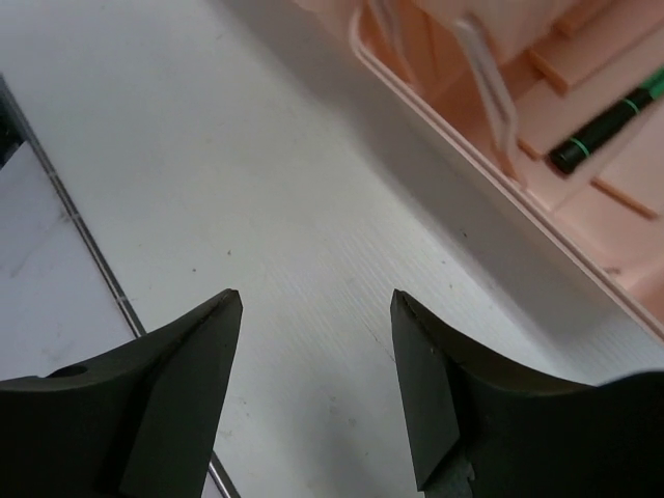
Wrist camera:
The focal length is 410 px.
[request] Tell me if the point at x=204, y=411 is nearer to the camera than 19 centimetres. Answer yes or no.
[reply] Yes
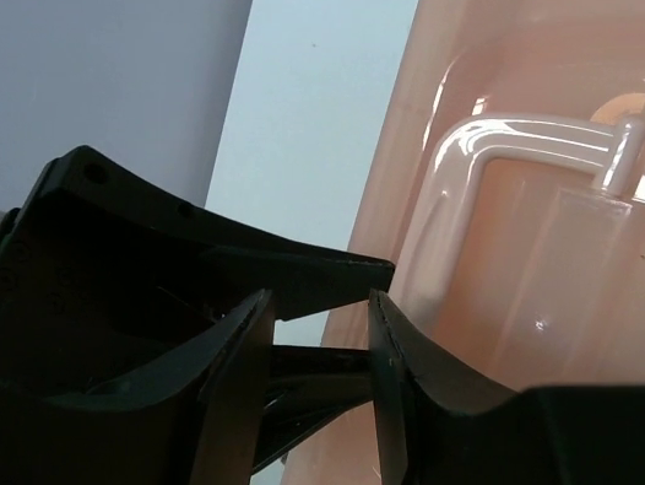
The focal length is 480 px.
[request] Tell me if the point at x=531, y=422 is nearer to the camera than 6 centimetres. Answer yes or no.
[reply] Yes
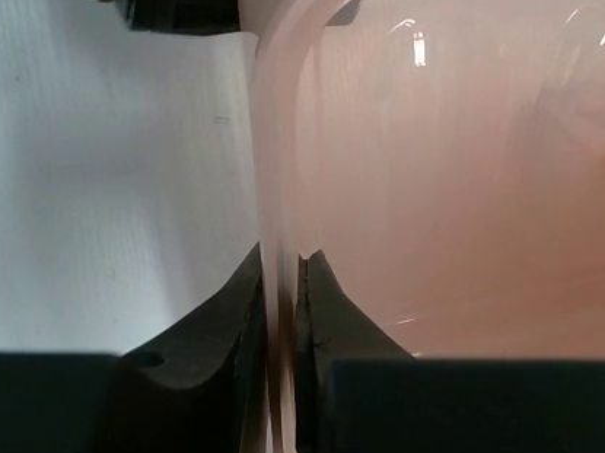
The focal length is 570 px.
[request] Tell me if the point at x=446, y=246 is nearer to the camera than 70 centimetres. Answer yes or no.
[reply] Yes
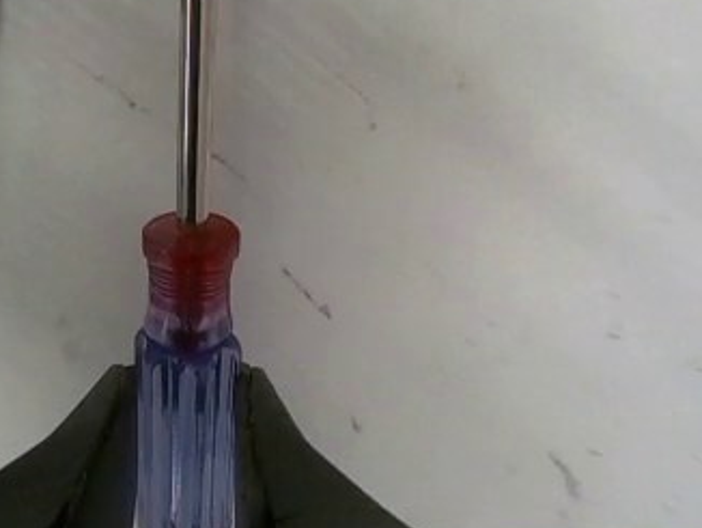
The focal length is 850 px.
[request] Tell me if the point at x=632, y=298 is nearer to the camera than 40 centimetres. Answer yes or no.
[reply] Yes
